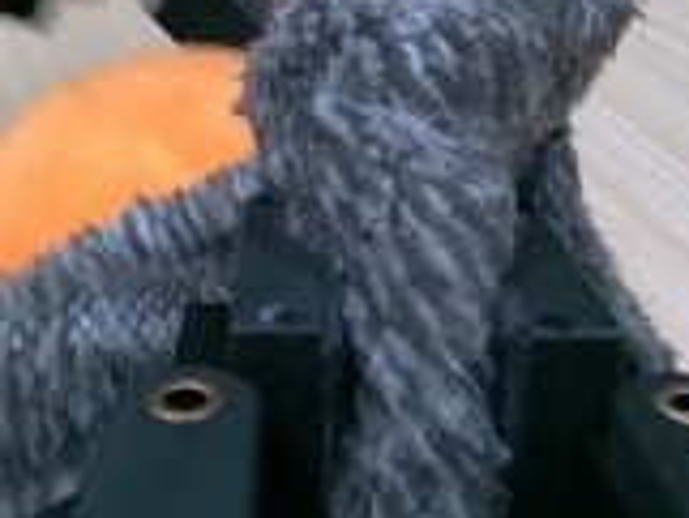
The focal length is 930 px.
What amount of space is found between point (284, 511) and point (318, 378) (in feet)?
0.037

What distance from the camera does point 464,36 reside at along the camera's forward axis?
82 millimetres

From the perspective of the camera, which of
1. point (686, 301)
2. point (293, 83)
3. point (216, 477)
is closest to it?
point (216, 477)

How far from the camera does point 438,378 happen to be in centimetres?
7.7

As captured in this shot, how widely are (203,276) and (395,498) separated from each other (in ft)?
0.100

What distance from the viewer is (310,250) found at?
8.3 centimetres

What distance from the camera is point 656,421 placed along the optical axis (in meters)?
0.069

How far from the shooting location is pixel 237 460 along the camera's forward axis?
6.3 centimetres

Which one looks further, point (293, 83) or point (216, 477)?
point (293, 83)

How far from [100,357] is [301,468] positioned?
0.079 feet

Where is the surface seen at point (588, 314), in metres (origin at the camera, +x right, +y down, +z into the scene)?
(0.019, 0.004, 0.076)

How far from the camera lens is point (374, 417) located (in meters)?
0.077

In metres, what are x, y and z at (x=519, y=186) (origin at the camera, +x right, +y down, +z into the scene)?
(0.017, -0.007, 0.093)

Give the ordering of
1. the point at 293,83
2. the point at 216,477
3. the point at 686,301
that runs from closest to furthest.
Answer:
the point at 216,477, the point at 293,83, the point at 686,301

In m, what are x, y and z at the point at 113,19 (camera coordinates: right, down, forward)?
(-0.100, -0.103, 0.390)

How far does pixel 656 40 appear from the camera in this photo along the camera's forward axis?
1.179 feet

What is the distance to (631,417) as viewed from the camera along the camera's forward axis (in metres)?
0.070

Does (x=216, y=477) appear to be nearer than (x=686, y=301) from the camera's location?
Yes

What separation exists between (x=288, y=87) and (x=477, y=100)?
0.017 meters

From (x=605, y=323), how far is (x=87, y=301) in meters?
0.048

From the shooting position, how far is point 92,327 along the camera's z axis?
8.8 cm

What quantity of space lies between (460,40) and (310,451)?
1.49 inches
